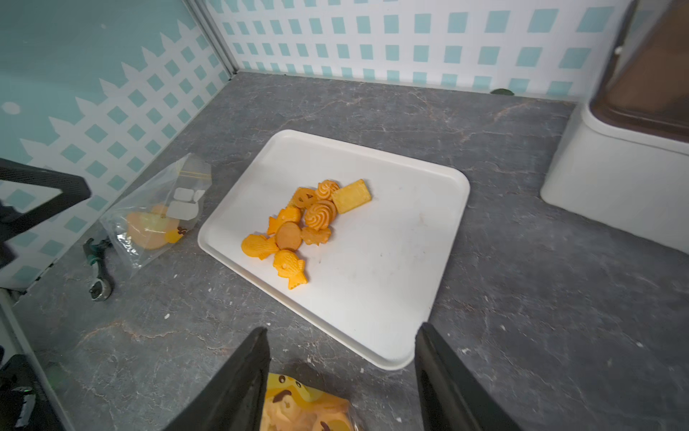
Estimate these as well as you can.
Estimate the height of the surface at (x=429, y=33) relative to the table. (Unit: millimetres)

about 72 millimeters

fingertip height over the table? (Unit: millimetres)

about 217 millimeters

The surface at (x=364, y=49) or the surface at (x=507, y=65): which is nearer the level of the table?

the surface at (x=507, y=65)

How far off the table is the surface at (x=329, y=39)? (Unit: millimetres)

about 63 millimeters

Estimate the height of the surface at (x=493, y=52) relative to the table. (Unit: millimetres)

about 42 millimeters

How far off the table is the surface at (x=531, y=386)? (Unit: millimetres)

about 0 millimeters

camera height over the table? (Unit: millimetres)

about 321 millimeters

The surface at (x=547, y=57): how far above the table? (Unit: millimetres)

about 36 millimeters

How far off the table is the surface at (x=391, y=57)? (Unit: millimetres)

about 27 millimeters

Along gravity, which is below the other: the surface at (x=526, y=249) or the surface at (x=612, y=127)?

the surface at (x=526, y=249)

